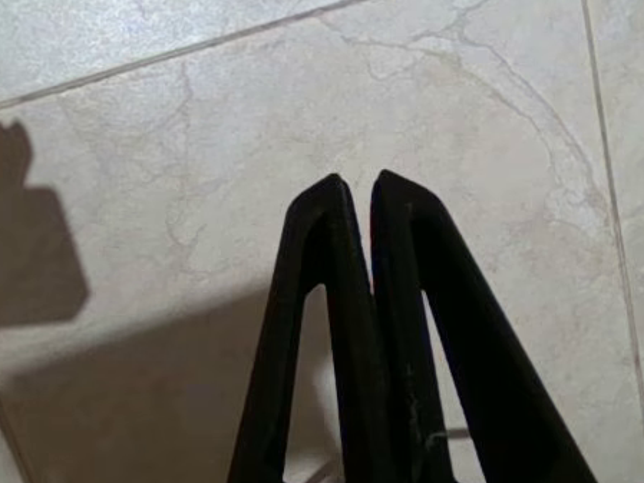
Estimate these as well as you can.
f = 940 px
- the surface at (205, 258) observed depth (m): 0.40
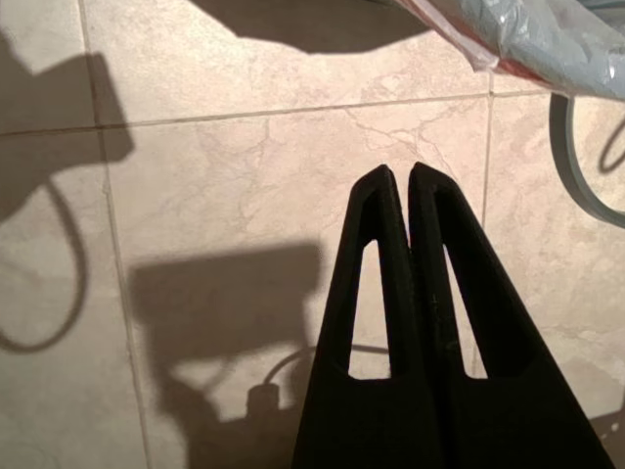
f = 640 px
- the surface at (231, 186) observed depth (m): 0.47
